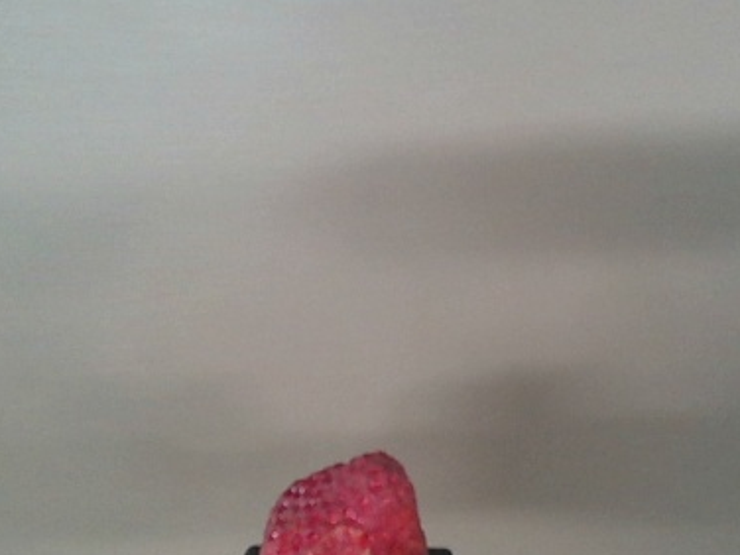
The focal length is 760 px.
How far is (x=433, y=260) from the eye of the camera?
8.46 inches

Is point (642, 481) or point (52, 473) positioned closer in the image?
point (642, 481)

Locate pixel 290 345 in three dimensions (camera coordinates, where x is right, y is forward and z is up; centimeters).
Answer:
(-2.3, 22.6, -2.0)

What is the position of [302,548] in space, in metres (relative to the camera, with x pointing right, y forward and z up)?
(-0.013, 0.139, -0.050)

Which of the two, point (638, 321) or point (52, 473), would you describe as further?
point (52, 473)

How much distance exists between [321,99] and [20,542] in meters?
0.178

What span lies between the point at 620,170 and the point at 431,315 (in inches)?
2.58

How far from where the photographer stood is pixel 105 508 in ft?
0.813

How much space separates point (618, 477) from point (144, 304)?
0.497 ft

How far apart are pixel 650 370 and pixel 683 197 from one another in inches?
1.98

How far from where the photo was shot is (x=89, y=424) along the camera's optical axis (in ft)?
0.789

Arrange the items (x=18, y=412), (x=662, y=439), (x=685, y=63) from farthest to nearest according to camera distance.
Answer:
(x=18, y=412) → (x=662, y=439) → (x=685, y=63)

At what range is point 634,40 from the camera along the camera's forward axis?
0.637 ft

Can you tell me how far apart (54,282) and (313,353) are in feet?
0.262

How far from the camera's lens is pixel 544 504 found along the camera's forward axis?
230mm

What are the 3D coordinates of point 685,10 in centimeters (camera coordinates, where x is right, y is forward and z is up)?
(8.0, 19.1, 6.7)

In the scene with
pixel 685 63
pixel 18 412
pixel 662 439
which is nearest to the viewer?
pixel 685 63

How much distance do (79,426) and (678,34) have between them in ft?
0.679

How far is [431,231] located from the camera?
213mm

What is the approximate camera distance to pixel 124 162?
0.217 meters

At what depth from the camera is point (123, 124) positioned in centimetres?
21.5

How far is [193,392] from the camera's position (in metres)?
0.234

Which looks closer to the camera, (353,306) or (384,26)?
(384,26)
